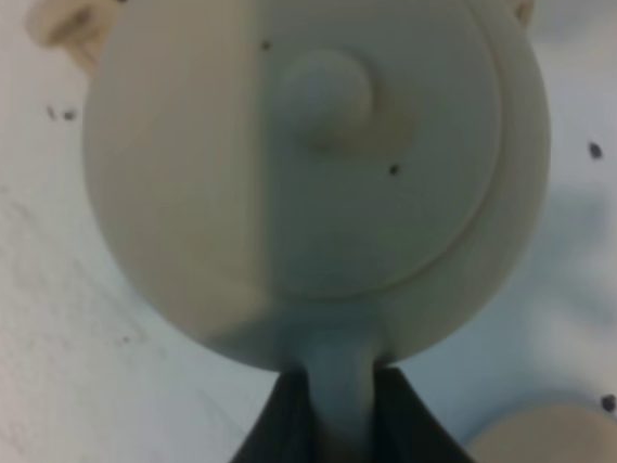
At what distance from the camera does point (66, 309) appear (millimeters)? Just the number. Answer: 236
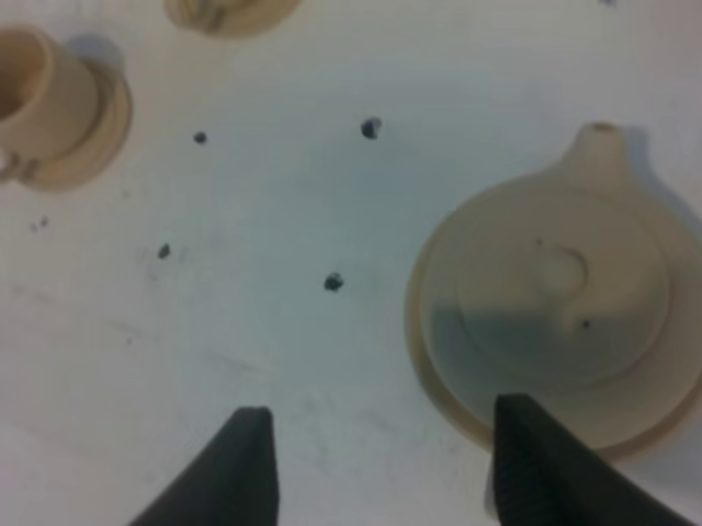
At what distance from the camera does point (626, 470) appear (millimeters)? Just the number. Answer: 239
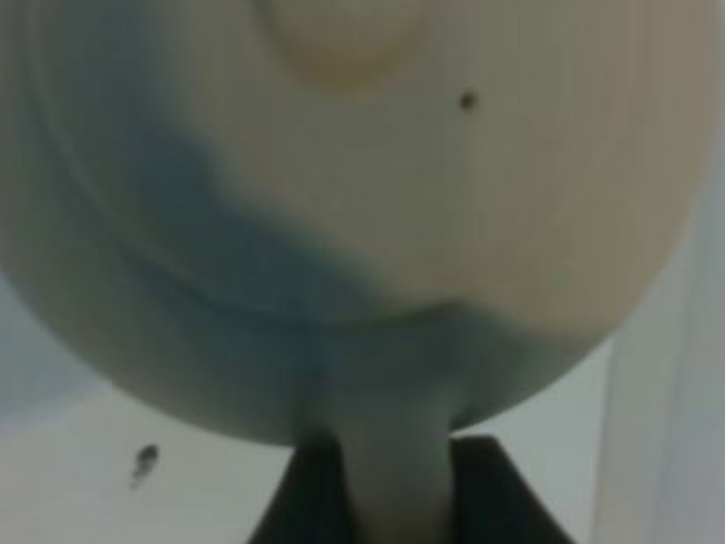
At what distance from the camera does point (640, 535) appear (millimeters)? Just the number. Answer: 464
